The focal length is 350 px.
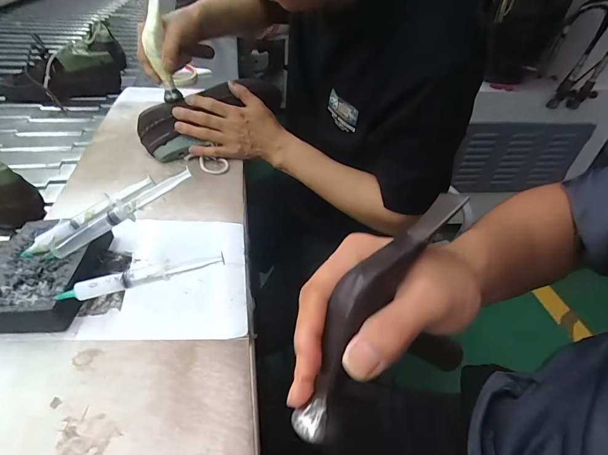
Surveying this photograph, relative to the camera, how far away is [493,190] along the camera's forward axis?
4.703ft

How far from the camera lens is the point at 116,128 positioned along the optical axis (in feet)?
2.113

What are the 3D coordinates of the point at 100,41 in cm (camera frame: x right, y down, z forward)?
(-59.5, -54.3, 103.1)

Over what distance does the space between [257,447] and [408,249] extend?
0.199 m

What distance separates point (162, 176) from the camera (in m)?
0.541

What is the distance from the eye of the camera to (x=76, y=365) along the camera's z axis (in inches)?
12.15

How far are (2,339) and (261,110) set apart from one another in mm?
450

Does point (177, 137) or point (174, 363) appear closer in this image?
point (174, 363)

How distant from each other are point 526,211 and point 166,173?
1.569 ft

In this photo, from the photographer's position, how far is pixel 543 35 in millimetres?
1190

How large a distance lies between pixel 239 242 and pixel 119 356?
0.180 meters

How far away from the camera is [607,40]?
1111 millimetres

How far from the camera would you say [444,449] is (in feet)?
1.225

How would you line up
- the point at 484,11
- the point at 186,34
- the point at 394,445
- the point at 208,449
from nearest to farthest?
the point at 208,449 < the point at 394,445 < the point at 186,34 < the point at 484,11

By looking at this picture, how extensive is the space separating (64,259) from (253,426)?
246 mm

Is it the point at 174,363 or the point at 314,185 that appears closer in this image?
the point at 174,363

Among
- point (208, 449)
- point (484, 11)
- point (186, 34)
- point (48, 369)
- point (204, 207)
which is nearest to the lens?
point (208, 449)

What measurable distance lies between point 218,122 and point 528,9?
108.8cm

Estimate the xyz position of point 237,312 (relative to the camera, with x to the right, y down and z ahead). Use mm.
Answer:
(-68, 88, 364)

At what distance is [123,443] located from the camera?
26.7 centimetres

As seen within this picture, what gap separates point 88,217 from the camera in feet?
1.197

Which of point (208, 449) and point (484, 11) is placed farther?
point (484, 11)

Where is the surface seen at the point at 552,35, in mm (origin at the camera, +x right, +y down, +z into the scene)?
(849, -655, 1208)
